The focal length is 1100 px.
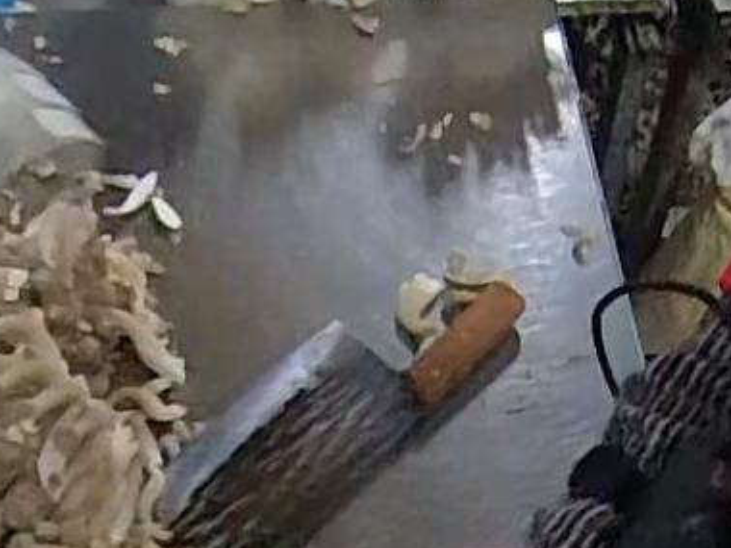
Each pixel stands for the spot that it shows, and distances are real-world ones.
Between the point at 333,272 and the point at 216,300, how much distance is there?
96mm

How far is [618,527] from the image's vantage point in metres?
0.43

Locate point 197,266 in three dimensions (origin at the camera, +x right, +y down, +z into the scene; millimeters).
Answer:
(-132, -6, 874)

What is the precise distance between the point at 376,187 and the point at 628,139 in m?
0.46

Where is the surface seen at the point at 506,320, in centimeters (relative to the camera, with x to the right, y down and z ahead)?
(10.7, 3.5, 83.2)

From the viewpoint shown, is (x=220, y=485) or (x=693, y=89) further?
(x=693, y=89)

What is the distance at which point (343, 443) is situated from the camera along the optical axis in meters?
0.76

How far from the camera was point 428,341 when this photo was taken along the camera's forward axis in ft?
2.68

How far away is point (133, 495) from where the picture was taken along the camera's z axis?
2.364 feet

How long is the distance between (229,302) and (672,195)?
732 mm

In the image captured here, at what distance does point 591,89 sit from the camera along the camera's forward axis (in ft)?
3.93

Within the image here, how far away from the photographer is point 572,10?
114.2 cm

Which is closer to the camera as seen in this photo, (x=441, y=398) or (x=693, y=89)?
(x=441, y=398)

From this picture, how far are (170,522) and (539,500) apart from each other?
0.24m

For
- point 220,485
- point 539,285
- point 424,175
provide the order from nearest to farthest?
point 220,485
point 539,285
point 424,175

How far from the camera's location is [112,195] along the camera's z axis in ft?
3.07

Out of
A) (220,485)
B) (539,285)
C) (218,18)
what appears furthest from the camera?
(218,18)

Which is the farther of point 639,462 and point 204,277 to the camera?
point 204,277

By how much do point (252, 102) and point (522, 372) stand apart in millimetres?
405

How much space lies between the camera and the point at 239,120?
1.03 meters

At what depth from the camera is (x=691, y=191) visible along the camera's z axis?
137.7 cm

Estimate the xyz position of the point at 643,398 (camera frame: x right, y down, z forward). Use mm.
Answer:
(117, 53, 460)

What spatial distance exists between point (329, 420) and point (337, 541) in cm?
9.2
